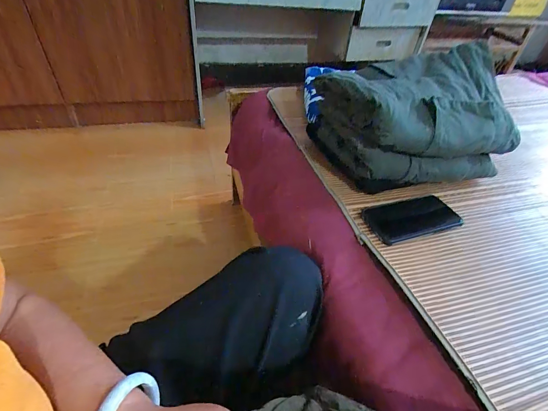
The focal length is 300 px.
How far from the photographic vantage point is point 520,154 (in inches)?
27.10

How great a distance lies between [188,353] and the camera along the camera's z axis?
13.96 inches

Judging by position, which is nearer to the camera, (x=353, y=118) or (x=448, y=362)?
(x=448, y=362)

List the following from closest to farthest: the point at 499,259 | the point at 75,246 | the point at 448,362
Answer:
the point at 448,362
the point at 499,259
the point at 75,246

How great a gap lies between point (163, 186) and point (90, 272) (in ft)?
1.47

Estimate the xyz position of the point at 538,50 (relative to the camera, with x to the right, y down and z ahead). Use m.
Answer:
(1.502, -0.881, 1.684)

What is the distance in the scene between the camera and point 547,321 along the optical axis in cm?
38.8

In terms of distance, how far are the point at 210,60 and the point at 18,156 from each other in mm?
1205

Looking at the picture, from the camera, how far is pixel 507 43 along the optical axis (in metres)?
1.63

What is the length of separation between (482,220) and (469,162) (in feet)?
0.34

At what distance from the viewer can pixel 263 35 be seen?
1.66 metres

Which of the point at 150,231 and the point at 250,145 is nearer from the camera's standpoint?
the point at 250,145

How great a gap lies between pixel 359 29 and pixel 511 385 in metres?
1.28

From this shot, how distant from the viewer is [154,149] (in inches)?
55.59

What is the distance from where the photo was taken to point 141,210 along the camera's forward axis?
43.97 inches

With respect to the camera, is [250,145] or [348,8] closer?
[250,145]

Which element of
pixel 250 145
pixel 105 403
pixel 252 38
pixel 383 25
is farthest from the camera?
pixel 252 38

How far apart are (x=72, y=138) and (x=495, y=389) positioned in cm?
176.3

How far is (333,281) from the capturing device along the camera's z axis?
0.42 m

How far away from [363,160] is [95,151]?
1356 millimetres

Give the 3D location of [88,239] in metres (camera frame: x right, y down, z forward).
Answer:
(-0.628, 0.116, 1.002)

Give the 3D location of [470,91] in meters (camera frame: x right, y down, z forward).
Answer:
(0.340, -0.197, 0.512)

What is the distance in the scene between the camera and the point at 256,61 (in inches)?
73.86
